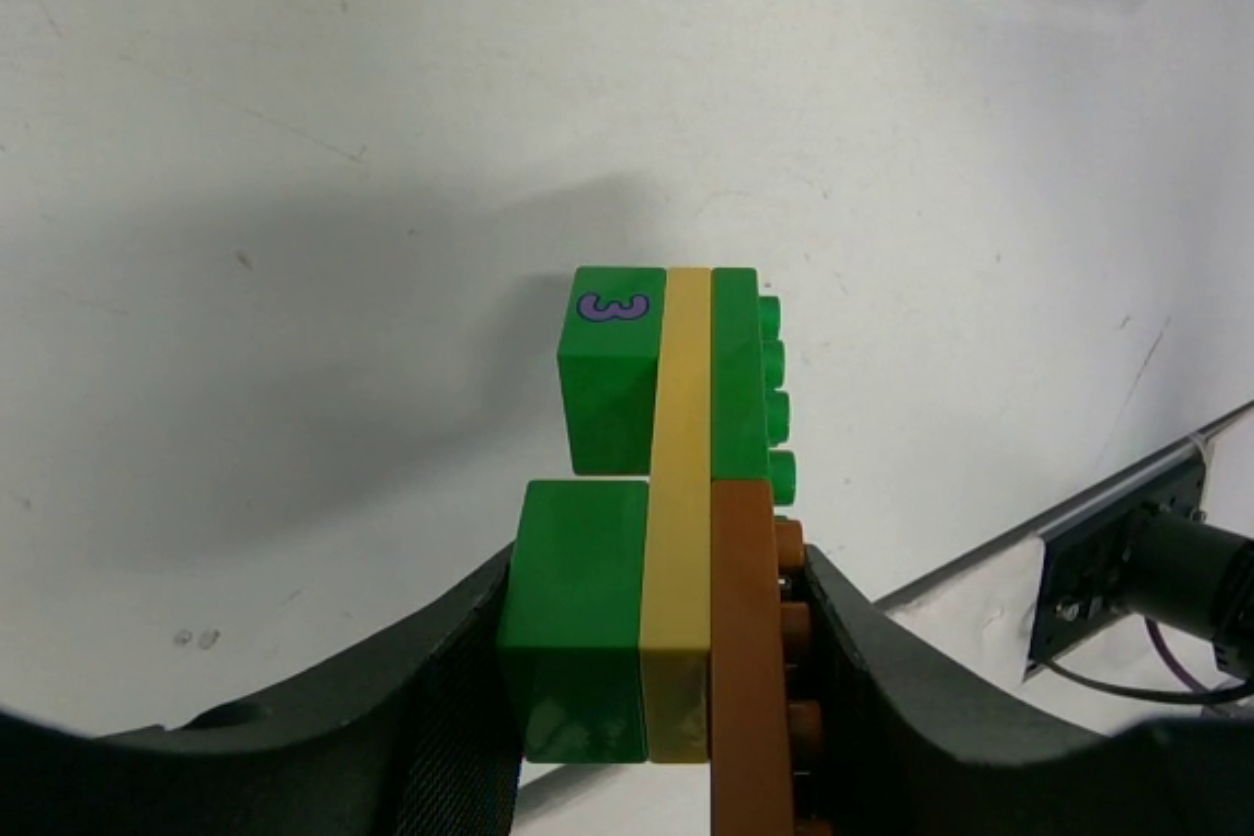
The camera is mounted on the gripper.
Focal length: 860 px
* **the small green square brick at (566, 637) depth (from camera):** 108 mm.
